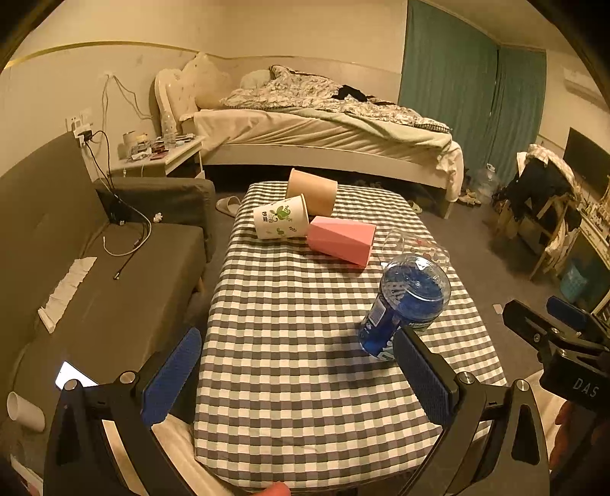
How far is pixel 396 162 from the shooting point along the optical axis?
131.2cm

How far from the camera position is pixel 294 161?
1356 mm

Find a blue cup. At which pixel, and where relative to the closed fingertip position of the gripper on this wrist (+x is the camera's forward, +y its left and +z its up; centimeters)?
(404, 301), offset (5.4, -9.3, 0.0)

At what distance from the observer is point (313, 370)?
226 millimetres

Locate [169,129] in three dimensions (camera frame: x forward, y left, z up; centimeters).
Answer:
(89.1, 62.2, 64.2)

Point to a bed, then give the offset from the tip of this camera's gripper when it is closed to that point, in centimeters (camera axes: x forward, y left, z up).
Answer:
(324, 130), offset (110.0, -16.7, 81.2)

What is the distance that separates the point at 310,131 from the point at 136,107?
1.06 metres

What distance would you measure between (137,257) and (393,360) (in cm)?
72.6

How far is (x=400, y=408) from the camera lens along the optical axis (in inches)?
7.56

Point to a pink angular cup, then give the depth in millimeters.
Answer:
(341, 239), 323 millimeters

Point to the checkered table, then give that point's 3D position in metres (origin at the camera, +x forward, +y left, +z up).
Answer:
[297,343], at (0.250, -0.002, -0.091)

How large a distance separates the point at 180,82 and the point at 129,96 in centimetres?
45.6

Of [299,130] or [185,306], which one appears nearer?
[185,306]

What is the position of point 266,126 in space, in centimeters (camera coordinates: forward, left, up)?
(122.6, 17.9, 80.6)

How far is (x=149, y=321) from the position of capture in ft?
1.54

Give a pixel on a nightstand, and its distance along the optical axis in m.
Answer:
(180, 154), 0.957 m

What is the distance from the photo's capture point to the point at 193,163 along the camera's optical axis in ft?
4.03

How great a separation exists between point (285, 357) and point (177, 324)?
468 mm

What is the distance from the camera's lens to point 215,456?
14.7cm

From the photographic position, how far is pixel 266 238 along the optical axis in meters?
0.36

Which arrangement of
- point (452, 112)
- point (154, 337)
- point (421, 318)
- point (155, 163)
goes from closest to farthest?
point (421, 318) < point (154, 337) < point (155, 163) < point (452, 112)

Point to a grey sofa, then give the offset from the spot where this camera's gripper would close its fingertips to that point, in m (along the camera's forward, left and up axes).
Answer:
(137,295), offset (0.383, 0.421, -0.056)

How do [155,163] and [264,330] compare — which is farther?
[155,163]
